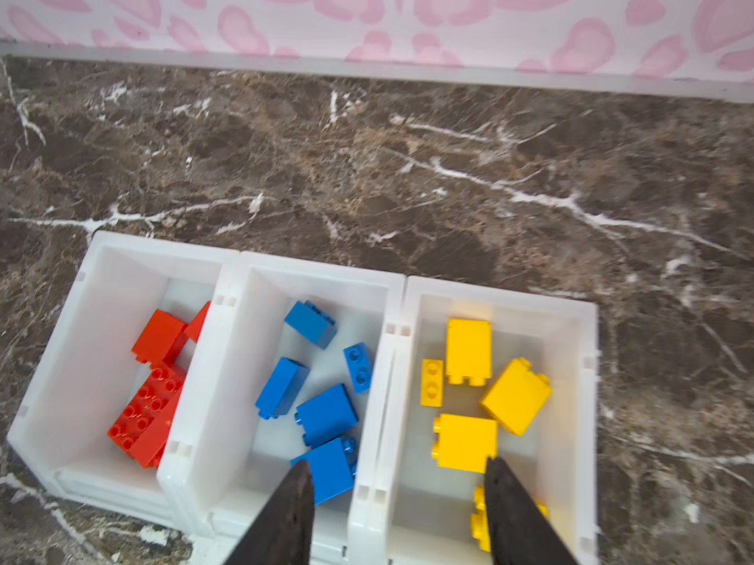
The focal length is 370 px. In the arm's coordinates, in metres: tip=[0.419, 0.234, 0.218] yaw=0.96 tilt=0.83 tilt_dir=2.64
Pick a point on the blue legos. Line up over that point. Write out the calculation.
Blue legos: pixel (326, 413)
Spot straight below the gripper: (422, 438)
Gap right in the image ≈ -0.071 m
Gap up in the image ≈ 0.018 m
Image right, in the arm's axes = (cos(yaw), sin(yaw)) = (cos(0.96), sin(0.96)) = (0.574, 0.819)
Image up, in the arm's axes = (-sin(yaw), cos(yaw)) = (-0.819, 0.574)
Move = gap right × image right + gap up × image up = -0.071 × (0.574, 0.819) + 0.018 × (-0.819, 0.574) = (-0.055, -0.048) m
Goal = tip + move = (0.419, 0.234) + (-0.055, -0.048) = (0.364, 0.186) m
Length of the move = √((-0.055)² + (-0.048)²) = 0.073 m
Lined up before moving (within 0.02 m)? 0.073 ≥ 0.02, so no
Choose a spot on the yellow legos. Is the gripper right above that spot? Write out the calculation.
Yellow legos: pixel (466, 440)
Spot straight below the gripper: (422, 438)
Gap right in the image ≈ 0.031 m
Gap up in the image ≈ 0.001 m
Image right, in the arm's axes = (cos(yaw), sin(yaw)) = (cos(0.96), sin(0.96)) = (0.574, 0.819)
Image up, in the arm's axes = (-sin(yaw), cos(yaw)) = (-0.819, 0.574)
Move = gap right × image right + gap up × image up = 0.031 × (0.574, 0.819) + 0.001 × (-0.819, 0.574) = (0.017, 0.026) m
Goal = tip + move = (0.419, 0.234) + (0.017, 0.026) = (0.436, 0.260) m
Length of the move = √(0.017² + 0.026²) = 0.031 m
Lined up (within 0.02 m)? 0.031 ≥ 0.02, so no
